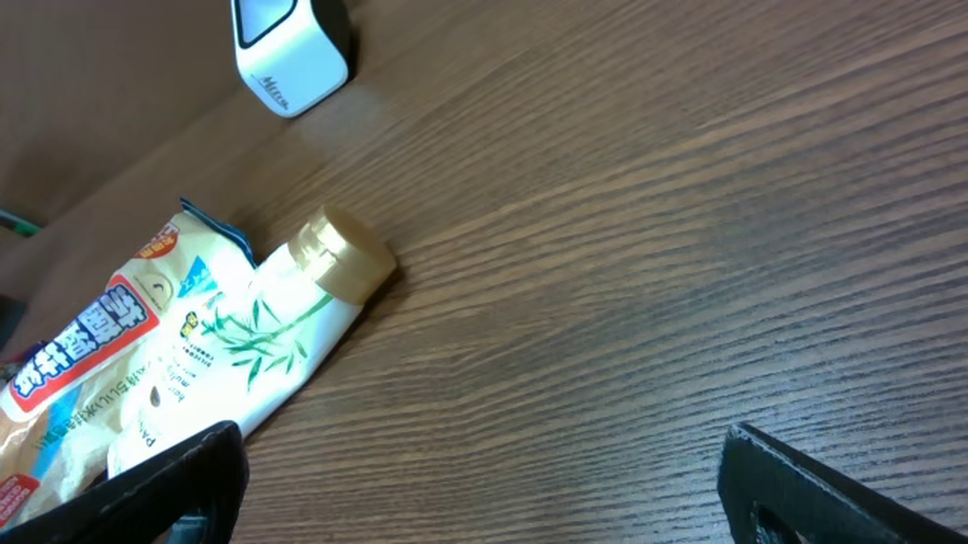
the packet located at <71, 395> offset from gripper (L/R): 10 in left.
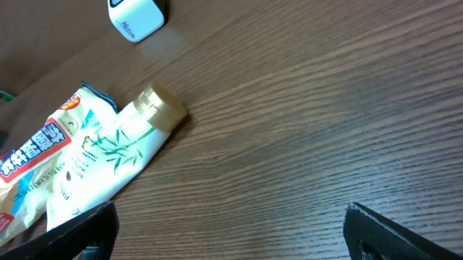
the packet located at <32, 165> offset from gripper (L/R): 10 in left.
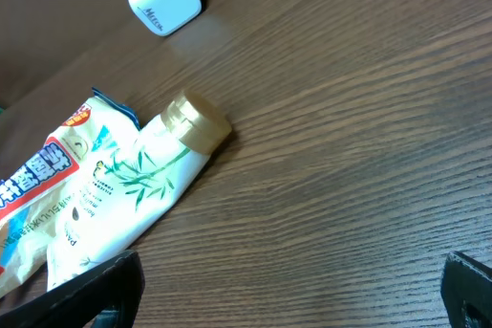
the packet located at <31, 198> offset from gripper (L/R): 10 in left.
